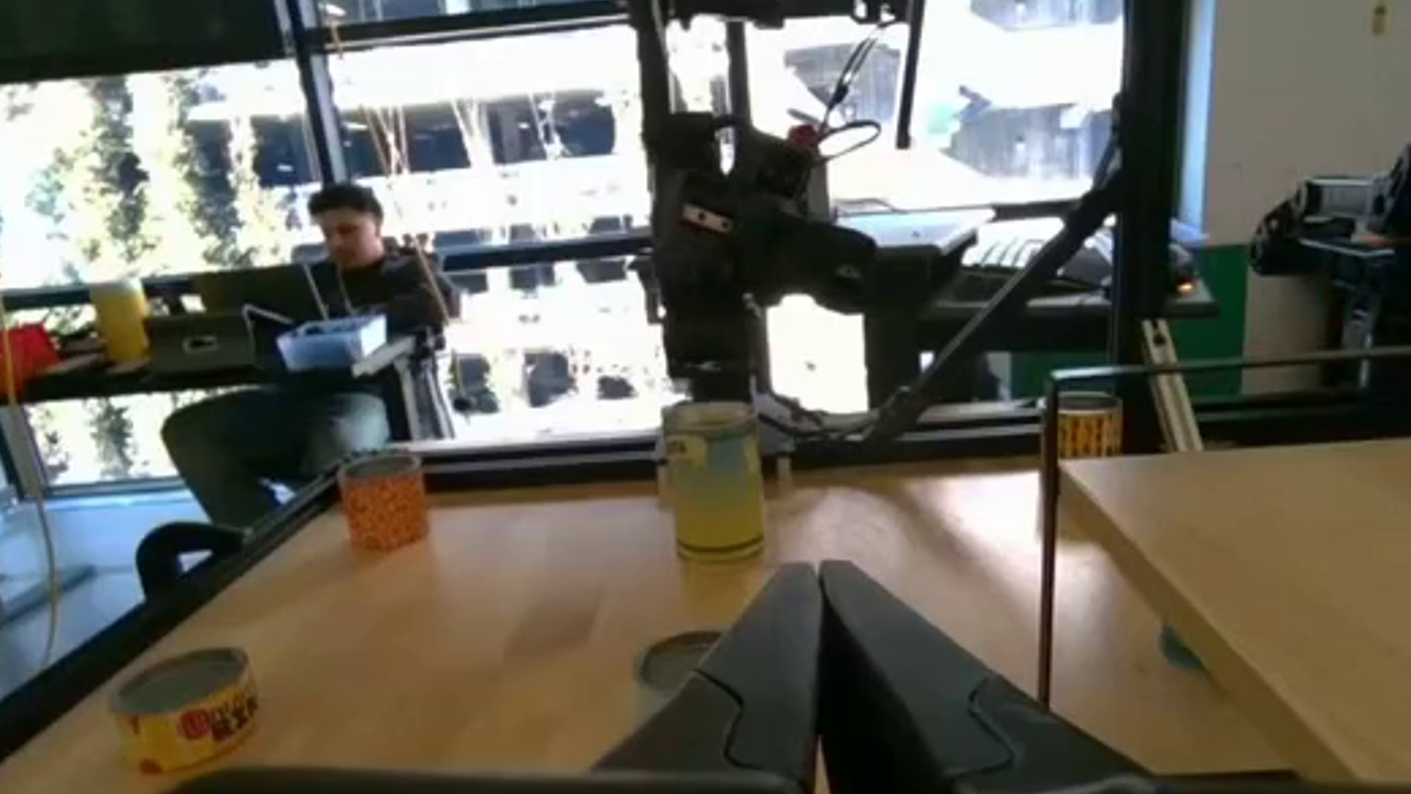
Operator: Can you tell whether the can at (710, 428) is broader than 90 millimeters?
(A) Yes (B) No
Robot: B
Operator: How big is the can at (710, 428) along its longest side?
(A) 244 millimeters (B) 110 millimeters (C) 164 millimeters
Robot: B
